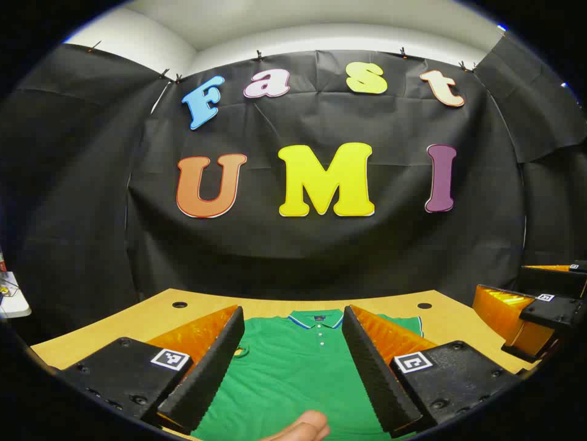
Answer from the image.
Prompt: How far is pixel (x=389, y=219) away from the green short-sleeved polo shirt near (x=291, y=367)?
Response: 582 millimetres

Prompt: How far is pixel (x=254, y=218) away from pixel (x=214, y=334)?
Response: 572 millimetres

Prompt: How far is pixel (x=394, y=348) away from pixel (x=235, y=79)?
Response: 1081 millimetres

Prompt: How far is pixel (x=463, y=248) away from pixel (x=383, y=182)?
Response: 483 millimetres

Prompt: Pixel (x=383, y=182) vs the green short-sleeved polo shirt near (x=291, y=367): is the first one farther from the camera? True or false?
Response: True

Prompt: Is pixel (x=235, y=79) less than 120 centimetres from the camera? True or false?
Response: True

